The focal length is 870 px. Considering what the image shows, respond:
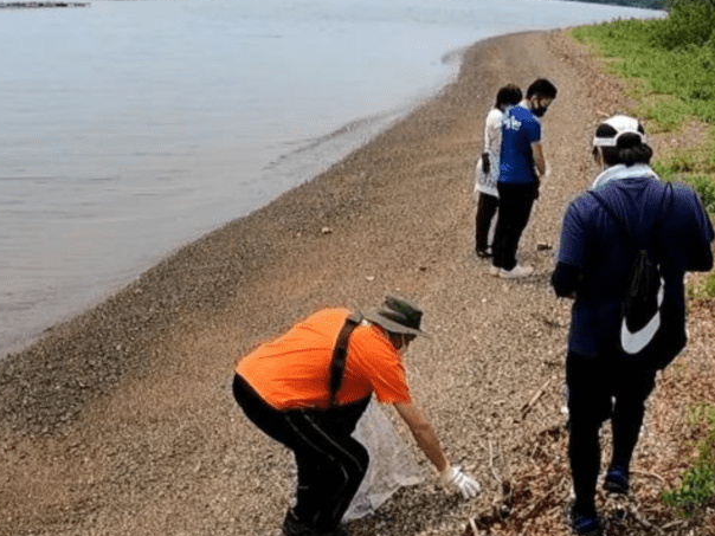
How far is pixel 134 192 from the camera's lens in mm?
17582

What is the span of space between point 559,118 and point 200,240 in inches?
370

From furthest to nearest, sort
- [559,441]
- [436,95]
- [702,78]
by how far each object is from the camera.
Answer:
[436,95], [702,78], [559,441]

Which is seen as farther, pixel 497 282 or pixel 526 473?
pixel 497 282

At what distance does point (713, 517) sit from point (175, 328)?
257 inches

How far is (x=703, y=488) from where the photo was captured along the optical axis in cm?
455

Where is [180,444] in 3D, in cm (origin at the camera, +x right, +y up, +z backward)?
(-140, -140, -698)

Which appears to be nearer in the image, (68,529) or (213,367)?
(68,529)

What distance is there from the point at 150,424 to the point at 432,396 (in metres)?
2.46

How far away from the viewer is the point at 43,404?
806 centimetres

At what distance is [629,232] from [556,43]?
40.1 meters

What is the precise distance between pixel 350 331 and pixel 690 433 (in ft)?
7.83

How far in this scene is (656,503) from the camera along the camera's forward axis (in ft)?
15.6

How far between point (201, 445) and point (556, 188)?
7.66 m

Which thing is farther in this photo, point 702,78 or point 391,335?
point 702,78

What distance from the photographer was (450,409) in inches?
254

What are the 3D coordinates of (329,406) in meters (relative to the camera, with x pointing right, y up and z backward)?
(-0.15, -0.74, -4.65)

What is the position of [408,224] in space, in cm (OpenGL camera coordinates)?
(76, 65, -1280)

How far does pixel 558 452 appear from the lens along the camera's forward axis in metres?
5.54

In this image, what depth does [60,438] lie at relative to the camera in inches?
291

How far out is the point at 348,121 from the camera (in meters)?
26.0

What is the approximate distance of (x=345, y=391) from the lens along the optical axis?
464cm

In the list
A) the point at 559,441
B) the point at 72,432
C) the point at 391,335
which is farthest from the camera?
the point at 72,432
